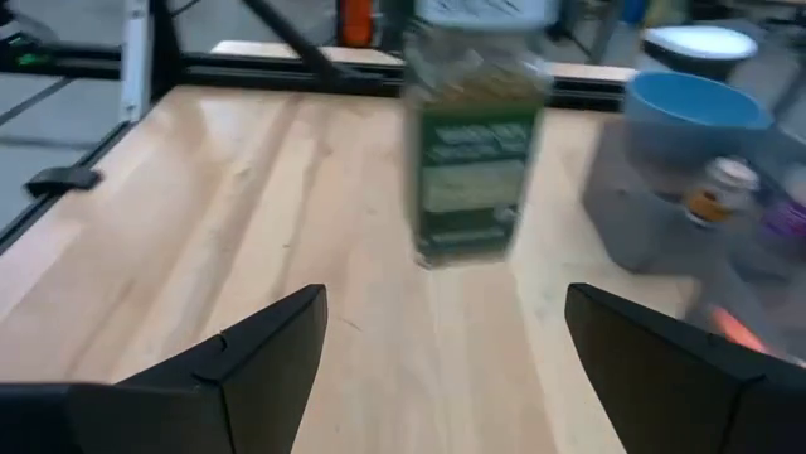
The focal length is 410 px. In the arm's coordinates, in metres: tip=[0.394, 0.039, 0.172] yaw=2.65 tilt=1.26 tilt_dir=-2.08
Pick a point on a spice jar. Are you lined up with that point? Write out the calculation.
Spice jar: at (480, 80)
Where the gripper would land if it went straight down: below the picture
Gap right in the picture ≈ 0.009 m
Gap up in the picture ≈ 0.046 m
Picture right, in the arm's axes = (cos(yaw), sin(yaw)) = (cos(2.65), sin(2.65)) = (-0.882, 0.472)
Picture up, in the arm's axes = (-sin(yaw), cos(yaw)) = (-0.472, -0.882)
Move = gap right · picture right + gap up · picture up = 0.009 · (-0.882, 0.472) + 0.046 · (-0.472, -0.882) = (-0.030, -0.036) m
Goal = tip + move = (0.394, 0.039) + (-0.030, -0.036) = (0.364, 0.003) m
Distance to move = √((-0.030)² + (-0.036)²) = 0.047 m
Lined up (within 0.02 m)? 0.047 ≥ 0.02, so no
